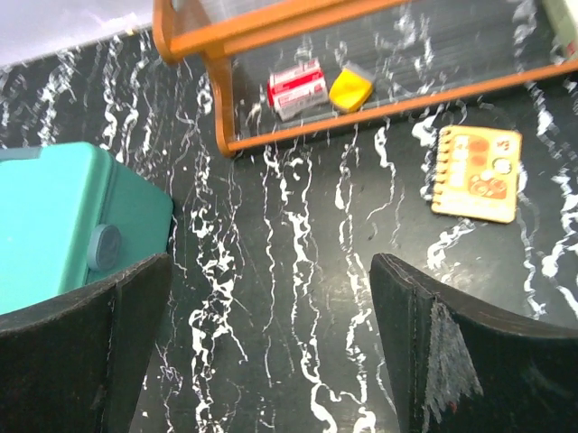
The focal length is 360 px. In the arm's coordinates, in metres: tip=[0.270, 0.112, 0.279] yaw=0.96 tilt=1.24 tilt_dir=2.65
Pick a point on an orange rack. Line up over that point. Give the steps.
Orange rack: at (185, 32)
Going straight down, the gripper lands at: (351, 312)
Error right in the picture ≈ -0.133 m
Error up in the picture ≈ 0.273 m
Picture right, in the arm's axes = (cos(yaw), sin(yaw)) = (cos(0.96), sin(0.96)) = (0.574, 0.819)
Picture up, in the arm's axes = (-sin(yaw), cos(yaw)) = (-0.819, 0.574)
Move = error right * picture right + error up * picture up = -0.133 * (0.574, 0.819) + 0.273 * (-0.819, 0.574) = (-0.300, 0.048) m
New position = tip + move = (0.270, 0.112) + (-0.300, 0.048) = (-0.030, 0.160) m
Distance to move = sqrt((-0.300)^2 + 0.048^2) = 0.304 m
Lined up to begin with (within 0.02 m)? 0.304 >= 0.02, so no
